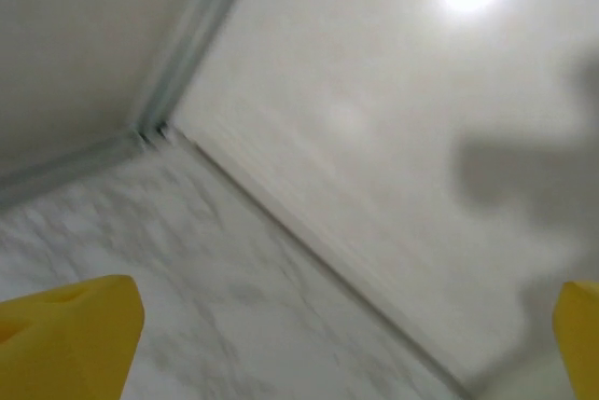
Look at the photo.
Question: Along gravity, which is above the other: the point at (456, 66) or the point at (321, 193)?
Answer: point at (456, 66)

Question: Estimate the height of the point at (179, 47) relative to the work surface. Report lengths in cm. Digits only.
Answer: 11.0

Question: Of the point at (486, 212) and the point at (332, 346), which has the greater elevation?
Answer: point at (486, 212)

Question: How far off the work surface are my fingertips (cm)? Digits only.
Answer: 30.8

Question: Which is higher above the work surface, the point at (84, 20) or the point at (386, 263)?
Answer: point at (84, 20)

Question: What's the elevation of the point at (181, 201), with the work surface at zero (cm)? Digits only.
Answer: 0.0

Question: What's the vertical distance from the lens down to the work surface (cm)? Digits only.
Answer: 37.1

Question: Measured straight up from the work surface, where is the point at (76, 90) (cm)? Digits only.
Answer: 5.5

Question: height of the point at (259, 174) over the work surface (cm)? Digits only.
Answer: 2.8

